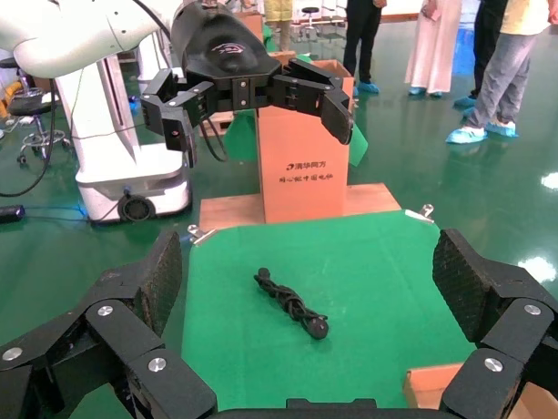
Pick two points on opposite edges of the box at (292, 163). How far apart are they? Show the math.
True size ≈ 40.3 cm
Edge pixels: (260, 165), (348, 161)
Size in pixels = sqrt((348 - 260)^2 + (165 - 161)^2) = 88 px
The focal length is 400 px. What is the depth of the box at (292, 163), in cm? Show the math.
Depth = focal length * true size / size in pixels = 400 * 40.3 / 88 = 183.2 cm
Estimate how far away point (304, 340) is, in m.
0.69
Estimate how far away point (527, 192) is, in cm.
239.6
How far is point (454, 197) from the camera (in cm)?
239.6
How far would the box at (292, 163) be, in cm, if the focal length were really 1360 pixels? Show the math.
Depth = focal length * true size / size in pixels = 1360 * 40.3 / 88 = 622.8 cm
